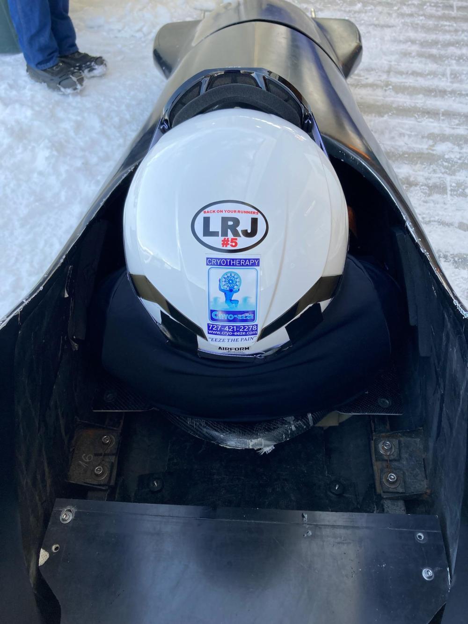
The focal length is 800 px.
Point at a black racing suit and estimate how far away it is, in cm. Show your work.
Position in the image: (267, 378)
Opposite edges: (105, 367), (397, 340)
Apparent span = sqrt((397 - 105)^2 + (367 - 340)^2) = 293 px
Physical span: about 43.5 cm
Depth = focal length * physical span / apparent span = 800 * 43.5 / 293 = 118.8 cm
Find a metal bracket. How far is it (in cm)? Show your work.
Position in the image: (399, 464)
Opposite edges: (396, 433), (403, 498)
Apparent span = sqrt((403 - 396)^2 + (498 - 433)^2) = 65 px
Physical span: about 10.4 cm
Depth = focal length * physical span / apparent span = 800 * 10.4 / 65 = 128.0 cm
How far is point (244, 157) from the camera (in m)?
1.175
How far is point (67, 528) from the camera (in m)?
1.129
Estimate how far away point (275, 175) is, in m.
1.169
